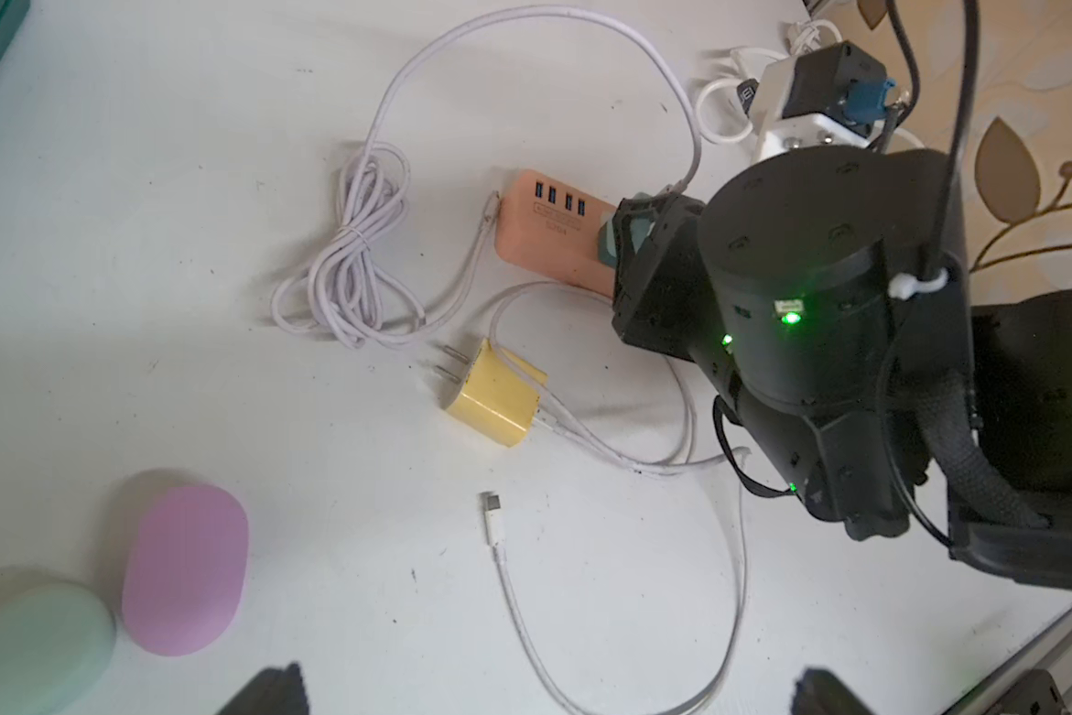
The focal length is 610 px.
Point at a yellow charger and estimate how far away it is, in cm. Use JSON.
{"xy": [493, 395], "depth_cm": 32.3}
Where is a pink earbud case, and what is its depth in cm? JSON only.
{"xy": [186, 568], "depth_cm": 23.5}
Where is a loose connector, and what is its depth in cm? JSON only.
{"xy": [491, 507], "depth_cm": 32.3}
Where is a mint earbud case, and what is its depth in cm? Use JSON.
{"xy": [5, 666], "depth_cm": 20.0}
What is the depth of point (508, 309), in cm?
38.0
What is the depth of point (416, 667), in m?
0.28
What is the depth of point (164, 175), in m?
0.31
